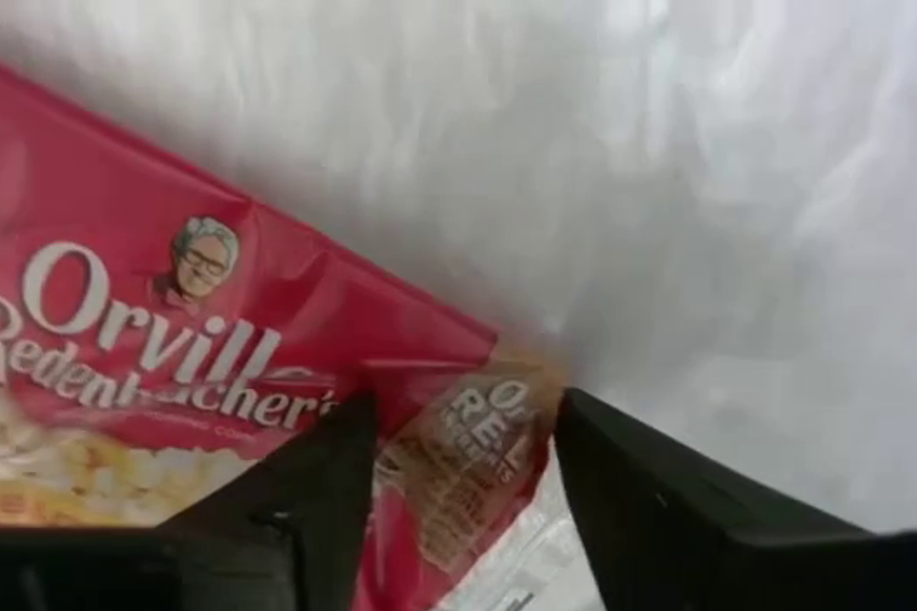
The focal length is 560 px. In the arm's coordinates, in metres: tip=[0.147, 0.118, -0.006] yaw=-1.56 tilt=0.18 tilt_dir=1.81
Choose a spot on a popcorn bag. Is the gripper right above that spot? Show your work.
Popcorn bag: pixel (113, 328)
Where the gripper would land: (460, 409)
Error right in the image: about -0.060 m
Error up in the image: about 0.020 m
Image right, in the arm's axes = (cos(yaw), sin(yaw)) = (cos(-1.56), sin(-1.56)) = (0.011, -1.000)
Image up, in the arm's axes = (-sin(yaw), cos(yaw)) = (1.000, 0.011)
Move = error right * image right + error up * image up = -0.060 * (0.011, -1.000) + 0.020 * (1.000, 0.011) = (0.019, 0.060) m
Goal = tip + move = (0.147, 0.118) + (0.019, 0.060) = (0.166, 0.178) m
Distance to move = sqrt(0.019^2 + 0.060^2) = 0.063 m
Lined up (within 0.02 m)? 0.063 >= 0.02, so no
